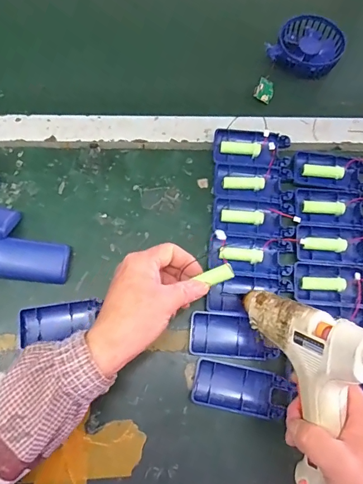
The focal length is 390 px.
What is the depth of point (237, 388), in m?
0.396
